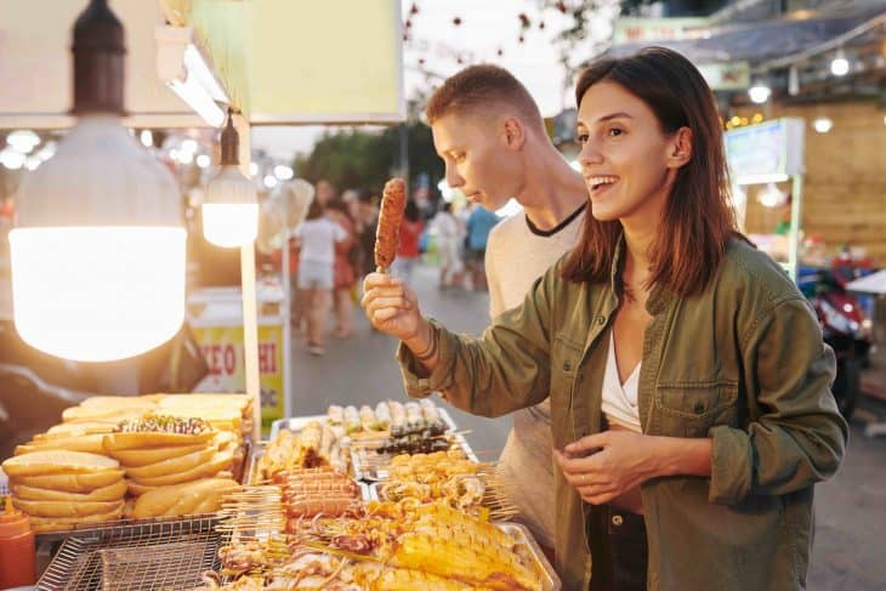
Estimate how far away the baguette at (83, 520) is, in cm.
285.7
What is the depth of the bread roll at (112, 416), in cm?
371.7
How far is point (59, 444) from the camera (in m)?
3.17
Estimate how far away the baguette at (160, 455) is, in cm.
311.3
